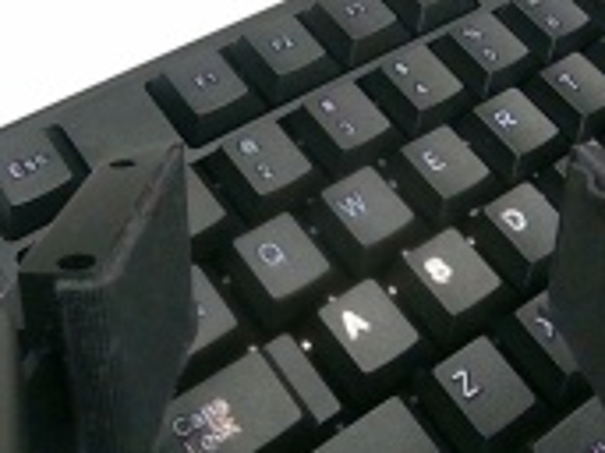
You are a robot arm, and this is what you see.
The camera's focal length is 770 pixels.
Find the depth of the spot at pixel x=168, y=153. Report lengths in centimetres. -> roughly 10.0 cm
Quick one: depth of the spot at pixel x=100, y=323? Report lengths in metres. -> roughly 0.073 m
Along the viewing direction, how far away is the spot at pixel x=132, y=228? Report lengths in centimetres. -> roughly 8.3 cm
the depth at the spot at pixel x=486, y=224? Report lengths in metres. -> roughly 0.141 m
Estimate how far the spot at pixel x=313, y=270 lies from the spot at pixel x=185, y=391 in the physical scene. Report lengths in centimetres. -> roughly 3.0 cm
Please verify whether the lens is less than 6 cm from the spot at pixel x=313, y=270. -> no
